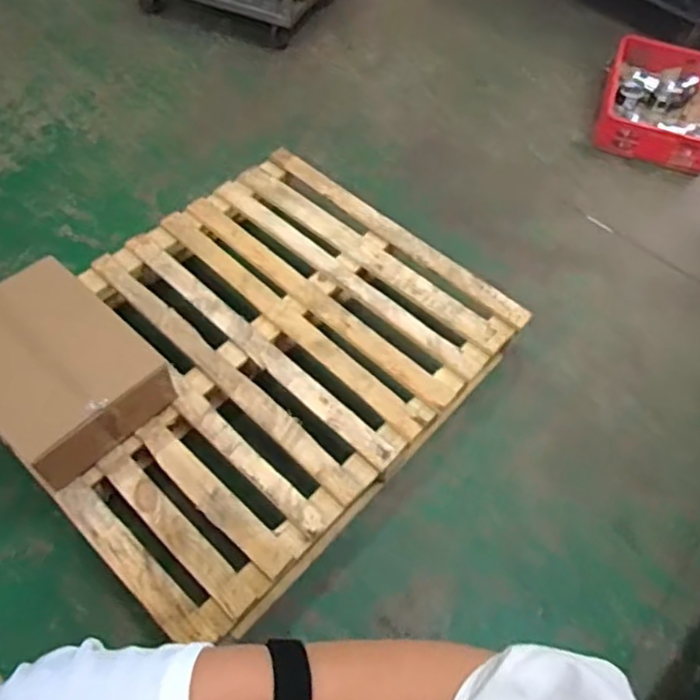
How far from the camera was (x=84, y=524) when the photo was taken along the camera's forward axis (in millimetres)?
1282

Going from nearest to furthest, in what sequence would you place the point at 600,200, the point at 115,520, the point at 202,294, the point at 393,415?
the point at 115,520 < the point at 393,415 < the point at 202,294 < the point at 600,200

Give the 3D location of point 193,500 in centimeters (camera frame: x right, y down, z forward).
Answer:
(-34.1, 32.7, 132.8)

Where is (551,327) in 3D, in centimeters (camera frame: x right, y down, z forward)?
(58.2, -6.4, 176.0)

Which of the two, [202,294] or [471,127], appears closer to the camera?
[202,294]

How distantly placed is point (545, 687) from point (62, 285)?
1.467m

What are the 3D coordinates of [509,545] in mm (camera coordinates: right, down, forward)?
(376, 460, 1435)

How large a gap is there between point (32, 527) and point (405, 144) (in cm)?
165.7

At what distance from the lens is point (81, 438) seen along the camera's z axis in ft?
4.236

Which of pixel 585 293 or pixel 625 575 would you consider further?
pixel 585 293

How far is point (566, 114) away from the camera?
7.682ft

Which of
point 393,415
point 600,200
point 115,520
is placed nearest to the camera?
point 115,520

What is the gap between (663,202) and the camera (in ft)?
6.869

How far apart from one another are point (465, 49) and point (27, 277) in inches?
77.05

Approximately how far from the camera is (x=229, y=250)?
1730mm

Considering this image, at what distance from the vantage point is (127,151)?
80.40 inches

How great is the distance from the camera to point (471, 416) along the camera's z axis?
5.326 ft

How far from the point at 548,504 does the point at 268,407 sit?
2.333 feet

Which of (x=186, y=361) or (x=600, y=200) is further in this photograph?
(x=600, y=200)

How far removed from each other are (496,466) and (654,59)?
5.889 feet

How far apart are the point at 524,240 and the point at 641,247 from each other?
36.0cm

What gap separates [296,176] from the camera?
6.112 ft

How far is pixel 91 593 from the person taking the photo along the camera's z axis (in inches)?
57.11
